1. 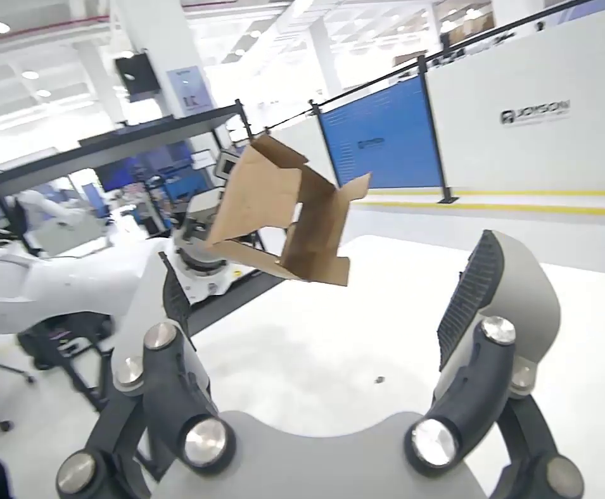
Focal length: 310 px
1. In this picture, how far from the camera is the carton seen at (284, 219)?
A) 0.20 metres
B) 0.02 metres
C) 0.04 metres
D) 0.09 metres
A)
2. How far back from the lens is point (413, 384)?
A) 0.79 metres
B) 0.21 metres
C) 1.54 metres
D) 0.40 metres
D)
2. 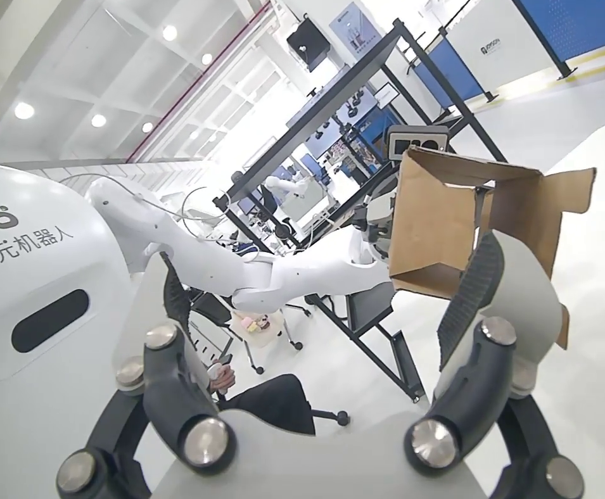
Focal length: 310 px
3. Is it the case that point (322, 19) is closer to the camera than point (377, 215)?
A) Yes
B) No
B)
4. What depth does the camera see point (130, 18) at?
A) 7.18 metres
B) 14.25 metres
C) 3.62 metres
C)
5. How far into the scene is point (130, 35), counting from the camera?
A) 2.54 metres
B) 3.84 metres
B)
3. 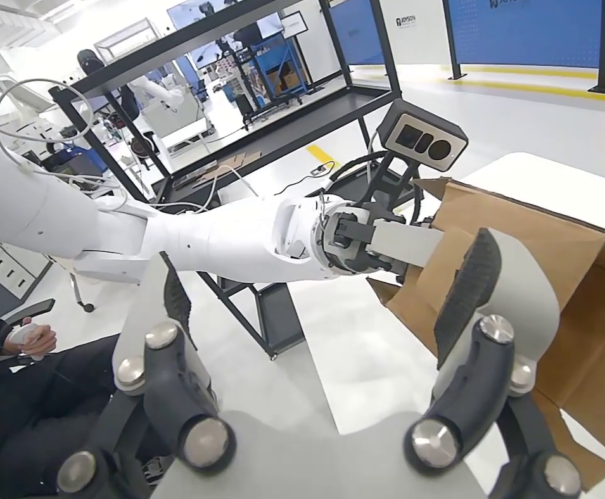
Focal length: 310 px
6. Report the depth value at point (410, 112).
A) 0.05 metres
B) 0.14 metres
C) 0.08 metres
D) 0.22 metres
D)
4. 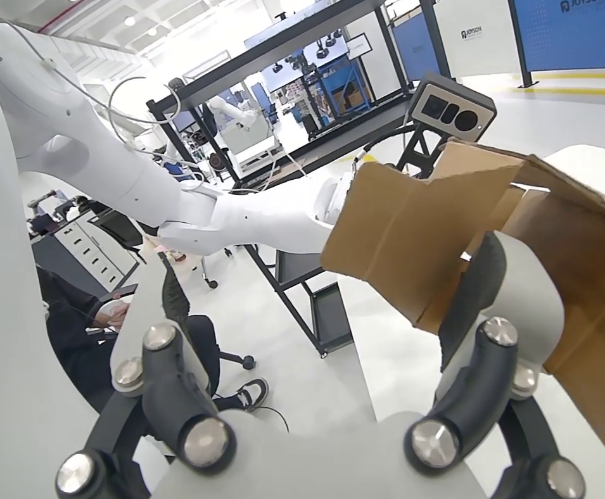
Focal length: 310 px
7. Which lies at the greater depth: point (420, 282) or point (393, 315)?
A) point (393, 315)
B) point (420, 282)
A)
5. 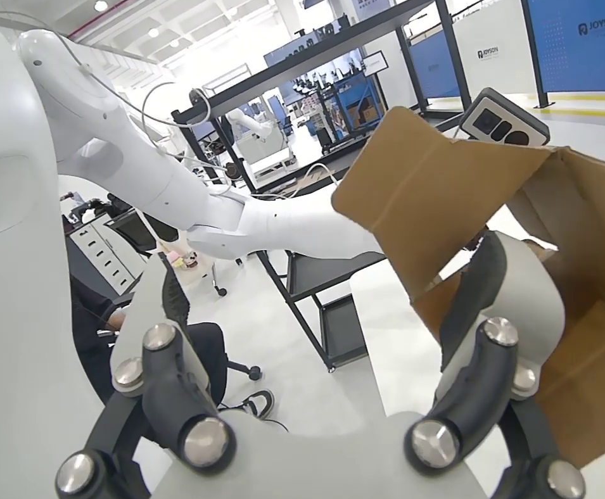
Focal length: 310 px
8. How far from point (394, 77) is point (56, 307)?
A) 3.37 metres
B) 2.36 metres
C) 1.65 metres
A)
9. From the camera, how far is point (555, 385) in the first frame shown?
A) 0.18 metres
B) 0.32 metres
B)
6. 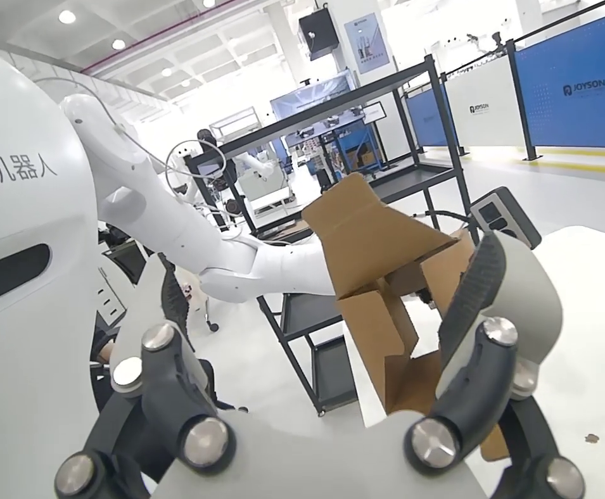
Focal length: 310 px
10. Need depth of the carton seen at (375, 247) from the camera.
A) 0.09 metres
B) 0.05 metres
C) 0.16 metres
C)
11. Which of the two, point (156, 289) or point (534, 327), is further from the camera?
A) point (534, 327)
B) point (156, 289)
B)
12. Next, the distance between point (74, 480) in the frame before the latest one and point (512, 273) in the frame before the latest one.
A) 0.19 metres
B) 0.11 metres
B)
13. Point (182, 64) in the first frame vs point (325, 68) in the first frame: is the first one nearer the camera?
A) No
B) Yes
B)
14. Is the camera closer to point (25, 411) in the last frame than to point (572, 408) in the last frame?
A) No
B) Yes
B)
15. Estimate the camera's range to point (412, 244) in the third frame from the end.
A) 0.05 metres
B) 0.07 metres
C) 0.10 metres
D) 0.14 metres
C)
